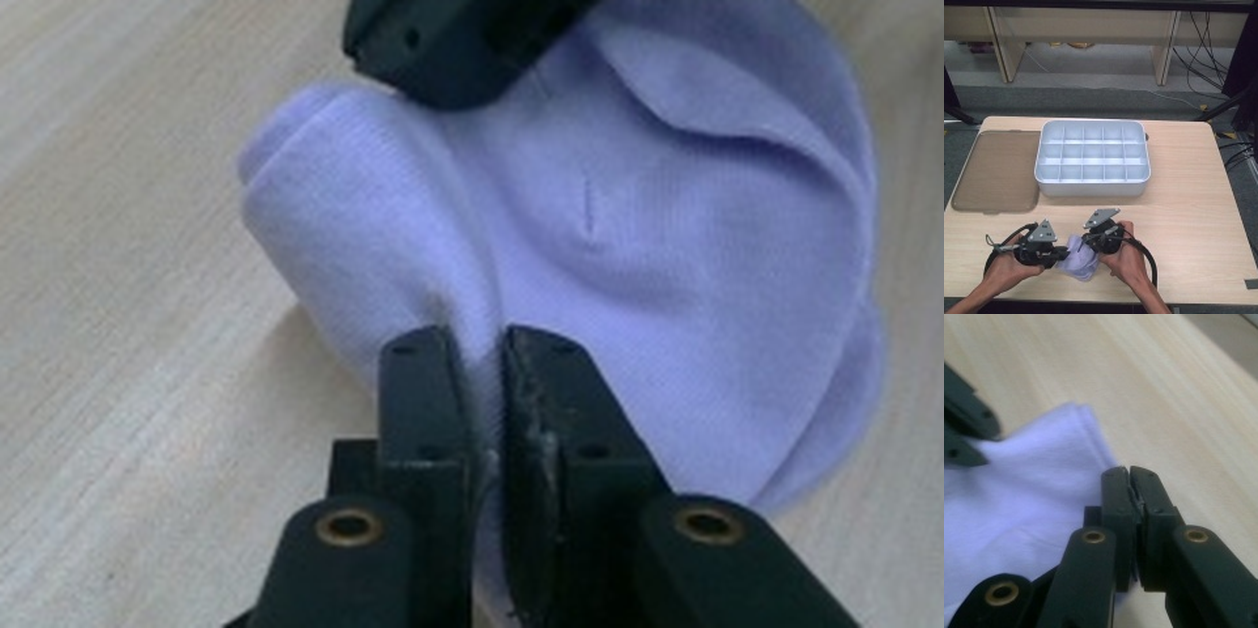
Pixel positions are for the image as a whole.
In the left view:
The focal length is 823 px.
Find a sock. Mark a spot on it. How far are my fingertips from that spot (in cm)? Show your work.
Where the fingertips would meet: pixel (481, 391), depth ≈ 11.4 cm
Sock: pixel (666, 225), depth ≈ 11.9 cm
Forward = object depth - fingertip depth = 11.9 - 11.4 = 0.5 cm
Right of the fingertips ≈ 2.7 cm
Down from the fingertips ≈ -2.4 cm
Distance = √(forward² + right² + down²) = √(0.5² + 2.7² + (-2.4)²) = 3.6 cm
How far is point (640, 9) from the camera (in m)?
0.118
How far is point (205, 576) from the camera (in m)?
0.122
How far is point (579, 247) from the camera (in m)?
0.119
